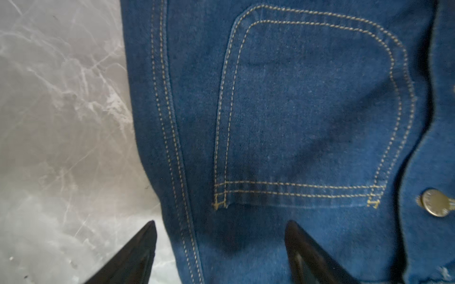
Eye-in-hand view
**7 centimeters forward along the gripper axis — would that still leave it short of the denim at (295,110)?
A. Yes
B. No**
B

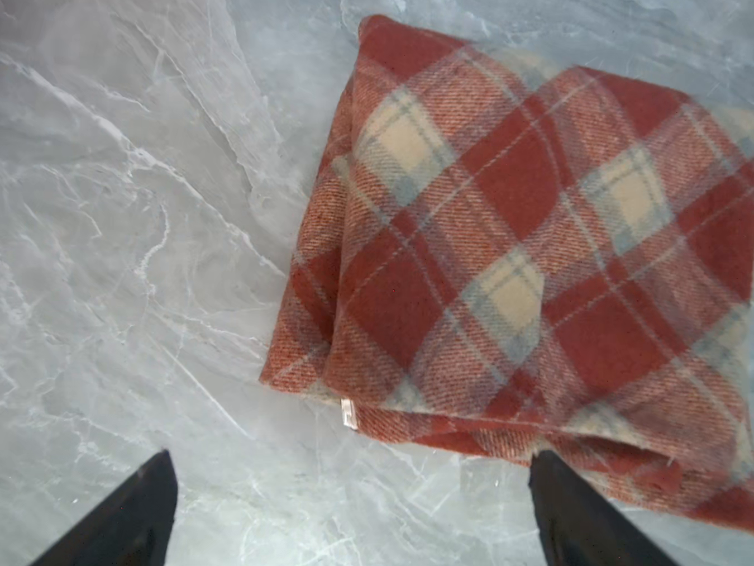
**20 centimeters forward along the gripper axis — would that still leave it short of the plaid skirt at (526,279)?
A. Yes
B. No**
B

